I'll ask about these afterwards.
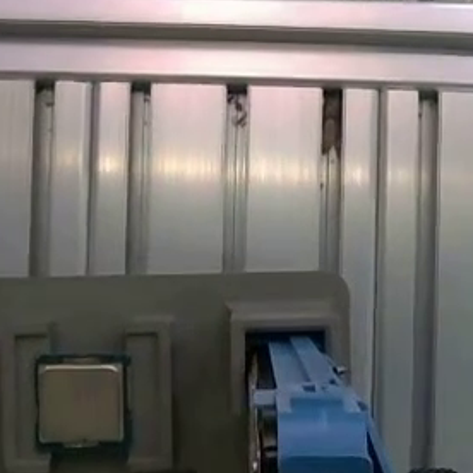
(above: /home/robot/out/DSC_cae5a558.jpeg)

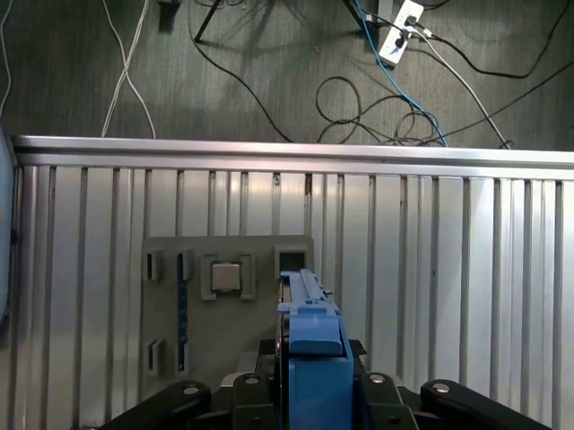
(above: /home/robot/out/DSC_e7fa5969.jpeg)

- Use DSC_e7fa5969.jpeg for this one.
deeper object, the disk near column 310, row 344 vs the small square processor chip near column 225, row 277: The small square processor chip.
